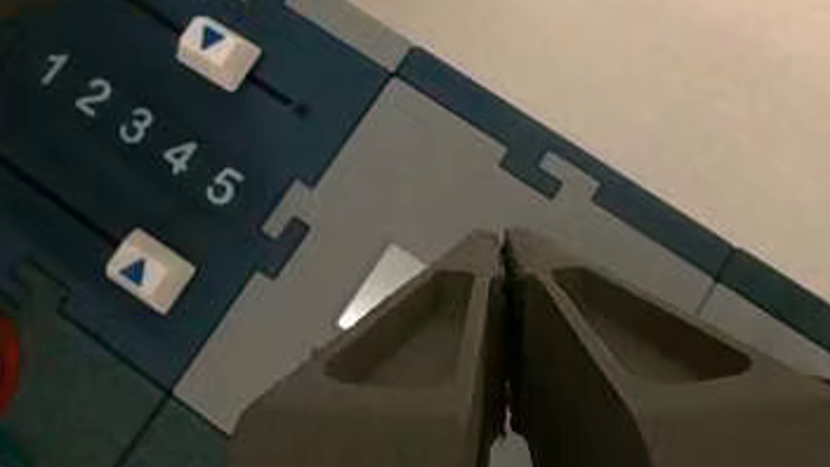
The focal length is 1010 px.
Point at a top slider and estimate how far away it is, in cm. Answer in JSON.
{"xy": [215, 48], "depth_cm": 26.1}
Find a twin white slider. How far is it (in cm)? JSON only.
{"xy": [152, 272], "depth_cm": 24.3}
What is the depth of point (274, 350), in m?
0.251
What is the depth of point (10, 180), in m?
0.265
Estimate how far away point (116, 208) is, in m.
0.262
